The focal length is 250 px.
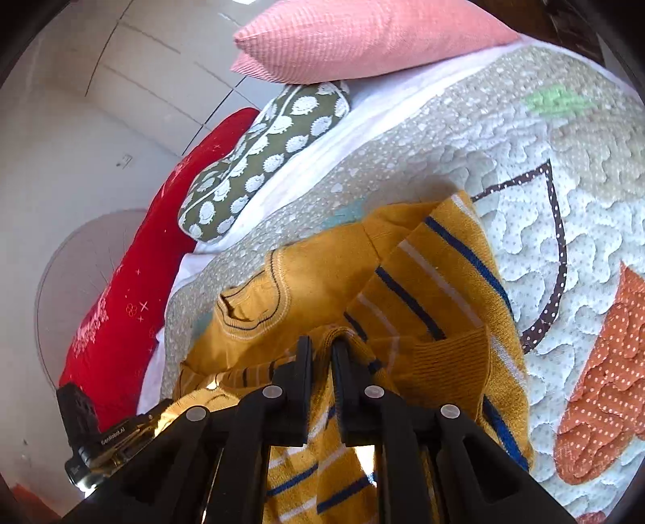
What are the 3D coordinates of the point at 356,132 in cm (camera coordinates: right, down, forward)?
(5.3, -20.1, 29.6)

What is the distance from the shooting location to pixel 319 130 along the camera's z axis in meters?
0.35

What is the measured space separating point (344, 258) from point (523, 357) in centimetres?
13.3

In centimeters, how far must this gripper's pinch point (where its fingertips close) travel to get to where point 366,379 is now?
4.4

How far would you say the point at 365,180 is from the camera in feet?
0.76

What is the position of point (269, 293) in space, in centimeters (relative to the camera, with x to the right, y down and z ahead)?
(-4.8, 1.6, 24.2)

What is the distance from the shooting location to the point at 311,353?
10.9cm

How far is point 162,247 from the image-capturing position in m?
0.55

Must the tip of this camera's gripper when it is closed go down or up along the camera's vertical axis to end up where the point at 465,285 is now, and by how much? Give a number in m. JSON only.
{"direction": "up", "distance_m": 0.033}

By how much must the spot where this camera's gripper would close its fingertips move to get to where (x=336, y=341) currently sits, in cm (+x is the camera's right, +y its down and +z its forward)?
(0.8, -0.6, -1.3)

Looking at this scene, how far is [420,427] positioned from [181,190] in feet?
2.51

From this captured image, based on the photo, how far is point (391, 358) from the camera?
4.91 inches

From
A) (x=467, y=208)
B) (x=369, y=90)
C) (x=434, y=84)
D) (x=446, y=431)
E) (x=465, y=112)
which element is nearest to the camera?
(x=446, y=431)

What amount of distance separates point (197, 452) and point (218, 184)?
0.45 m

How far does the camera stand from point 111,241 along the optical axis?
3.883 ft

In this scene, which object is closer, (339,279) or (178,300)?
(339,279)

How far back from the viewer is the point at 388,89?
0.30 meters

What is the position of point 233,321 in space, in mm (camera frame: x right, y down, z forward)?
(-99, 51, 277)

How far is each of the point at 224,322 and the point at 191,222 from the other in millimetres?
246

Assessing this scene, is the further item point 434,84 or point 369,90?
point 369,90

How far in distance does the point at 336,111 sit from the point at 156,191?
185.7cm

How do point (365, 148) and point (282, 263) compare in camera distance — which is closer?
point (282, 263)

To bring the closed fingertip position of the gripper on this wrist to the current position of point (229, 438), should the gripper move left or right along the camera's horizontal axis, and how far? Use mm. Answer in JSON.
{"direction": "left", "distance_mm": 26}

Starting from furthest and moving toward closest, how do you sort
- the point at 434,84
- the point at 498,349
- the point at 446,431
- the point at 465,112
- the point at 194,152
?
the point at 194,152 → the point at 434,84 → the point at 465,112 → the point at 498,349 → the point at 446,431

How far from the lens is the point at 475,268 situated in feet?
0.35

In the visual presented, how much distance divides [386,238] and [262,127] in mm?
380

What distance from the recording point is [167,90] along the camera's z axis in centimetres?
124.0
